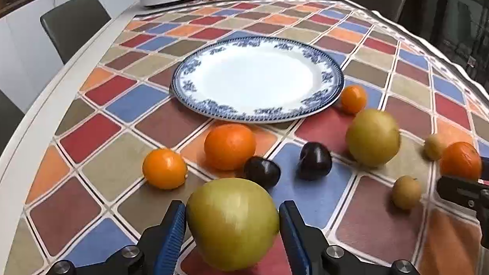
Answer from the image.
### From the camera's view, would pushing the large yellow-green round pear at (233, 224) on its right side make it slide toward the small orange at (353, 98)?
No

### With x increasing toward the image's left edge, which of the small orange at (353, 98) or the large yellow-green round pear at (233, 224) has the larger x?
The large yellow-green round pear

